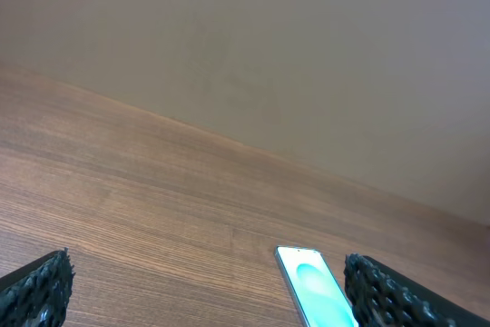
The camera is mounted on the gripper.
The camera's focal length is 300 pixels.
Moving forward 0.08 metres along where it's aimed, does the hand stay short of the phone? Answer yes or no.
yes
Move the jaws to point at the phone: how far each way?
right by 0.117 metres / down by 0.206 metres
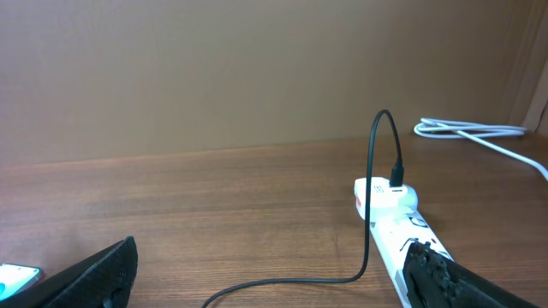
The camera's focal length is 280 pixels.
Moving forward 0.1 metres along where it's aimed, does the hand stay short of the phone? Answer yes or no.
yes
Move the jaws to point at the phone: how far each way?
left by 0.302 metres / down by 0.201 metres
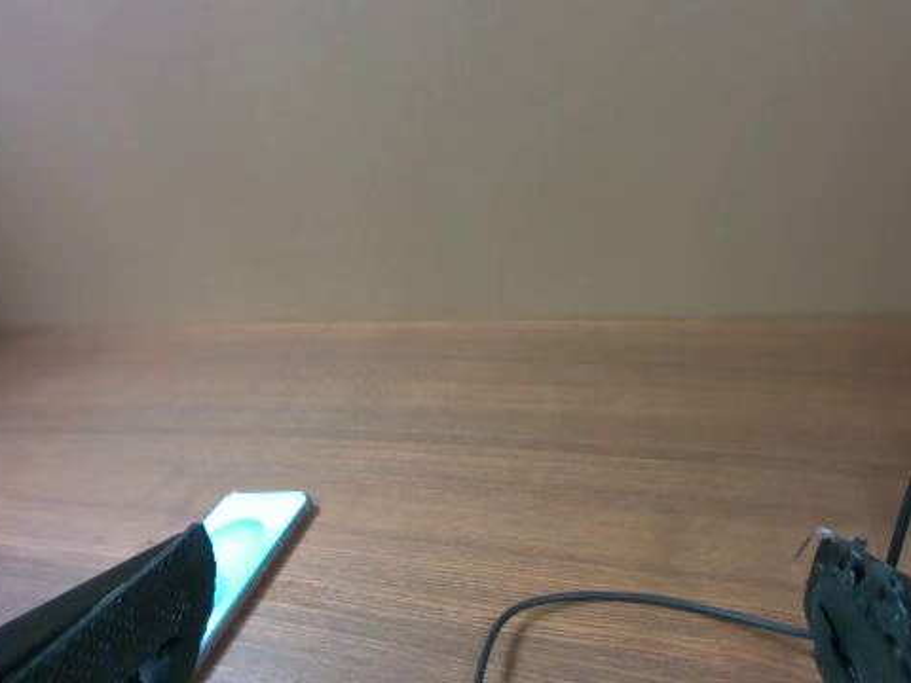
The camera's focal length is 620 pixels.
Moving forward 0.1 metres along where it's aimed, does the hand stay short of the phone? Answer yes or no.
yes
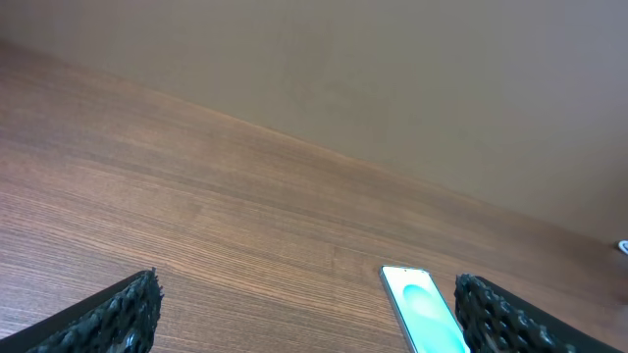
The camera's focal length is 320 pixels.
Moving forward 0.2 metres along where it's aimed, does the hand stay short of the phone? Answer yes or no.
no
